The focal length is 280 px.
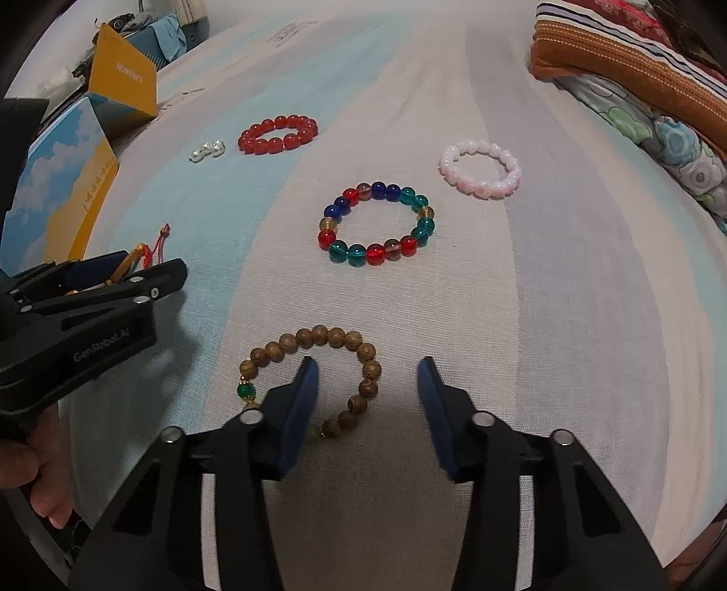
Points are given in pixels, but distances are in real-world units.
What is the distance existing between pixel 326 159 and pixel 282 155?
1.52 inches

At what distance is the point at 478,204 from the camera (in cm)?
17.1

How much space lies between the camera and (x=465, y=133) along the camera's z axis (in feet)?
0.74

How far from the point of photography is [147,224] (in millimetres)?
163

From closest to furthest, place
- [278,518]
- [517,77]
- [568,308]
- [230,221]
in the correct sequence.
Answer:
1. [278,518]
2. [568,308]
3. [230,221]
4. [517,77]

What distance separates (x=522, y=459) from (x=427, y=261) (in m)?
0.11

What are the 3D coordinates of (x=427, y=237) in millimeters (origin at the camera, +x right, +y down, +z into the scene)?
(31, -33, 150)

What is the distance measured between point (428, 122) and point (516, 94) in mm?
282

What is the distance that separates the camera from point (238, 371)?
0.12 m

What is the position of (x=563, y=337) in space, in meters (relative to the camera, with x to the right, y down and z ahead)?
(0.107, 0.022, 0.128)

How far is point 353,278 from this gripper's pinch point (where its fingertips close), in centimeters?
4.8

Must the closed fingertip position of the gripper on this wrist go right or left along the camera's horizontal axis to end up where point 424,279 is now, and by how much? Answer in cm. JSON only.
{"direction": "right", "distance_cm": 2.6}

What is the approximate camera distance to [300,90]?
285 millimetres

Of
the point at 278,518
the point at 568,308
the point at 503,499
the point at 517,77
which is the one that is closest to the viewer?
the point at 503,499

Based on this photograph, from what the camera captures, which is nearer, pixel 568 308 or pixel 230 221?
pixel 568 308

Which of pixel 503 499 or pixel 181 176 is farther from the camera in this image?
pixel 181 176

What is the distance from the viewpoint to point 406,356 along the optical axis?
0.404ft

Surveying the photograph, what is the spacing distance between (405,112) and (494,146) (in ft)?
0.35

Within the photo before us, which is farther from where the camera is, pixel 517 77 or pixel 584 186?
pixel 517 77

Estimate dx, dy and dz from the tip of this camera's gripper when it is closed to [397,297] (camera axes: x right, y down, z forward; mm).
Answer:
(12, -36, 7)

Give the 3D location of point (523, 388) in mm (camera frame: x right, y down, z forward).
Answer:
(74, 44, 116)

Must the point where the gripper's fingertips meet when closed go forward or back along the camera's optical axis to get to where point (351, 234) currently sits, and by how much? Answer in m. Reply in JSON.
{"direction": "forward", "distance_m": 0.025}

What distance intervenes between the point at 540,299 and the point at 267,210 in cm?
17.4

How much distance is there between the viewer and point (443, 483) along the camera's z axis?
0.10 metres

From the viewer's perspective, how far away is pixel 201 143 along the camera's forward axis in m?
0.22

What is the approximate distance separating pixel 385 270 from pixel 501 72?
61.2 centimetres

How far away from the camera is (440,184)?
180 mm
